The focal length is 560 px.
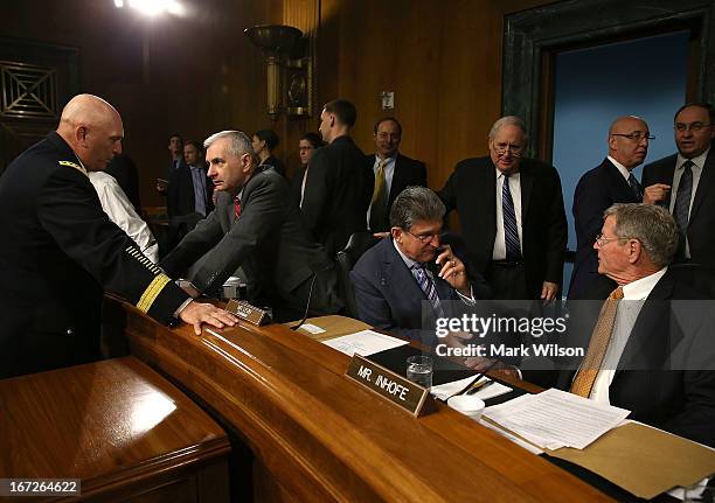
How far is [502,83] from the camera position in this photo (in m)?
4.23

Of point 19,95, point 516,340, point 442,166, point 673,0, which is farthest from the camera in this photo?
point 19,95

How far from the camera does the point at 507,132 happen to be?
3.00 meters

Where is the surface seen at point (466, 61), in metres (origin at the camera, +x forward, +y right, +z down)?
(4.52, 0.89, -1.55)

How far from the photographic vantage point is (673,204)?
3.00 meters

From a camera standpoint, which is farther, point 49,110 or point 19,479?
point 49,110

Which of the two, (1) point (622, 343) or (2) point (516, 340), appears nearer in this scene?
(1) point (622, 343)

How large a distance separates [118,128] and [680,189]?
2.79m

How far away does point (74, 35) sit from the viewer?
741 cm

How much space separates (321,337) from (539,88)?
3081 millimetres

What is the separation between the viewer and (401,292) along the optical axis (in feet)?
7.13

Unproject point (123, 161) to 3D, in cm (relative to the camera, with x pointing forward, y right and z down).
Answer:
(471, -199, -76)

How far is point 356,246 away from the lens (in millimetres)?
2568

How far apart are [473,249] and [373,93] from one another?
278 centimetres

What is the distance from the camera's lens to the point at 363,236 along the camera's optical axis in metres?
2.62

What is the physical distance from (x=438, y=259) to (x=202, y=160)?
4958mm

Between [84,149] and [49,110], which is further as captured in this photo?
[49,110]

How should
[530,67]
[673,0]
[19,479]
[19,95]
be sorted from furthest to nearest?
1. [19,95]
2. [530,67]
3. [673,0]
4. [19,479]

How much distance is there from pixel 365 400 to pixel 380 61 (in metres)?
4.71

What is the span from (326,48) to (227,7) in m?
2.44

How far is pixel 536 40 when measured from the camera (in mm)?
3977

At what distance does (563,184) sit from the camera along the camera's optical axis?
6.21 metres

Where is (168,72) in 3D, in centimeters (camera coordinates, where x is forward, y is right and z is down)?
(831, -283, -268)
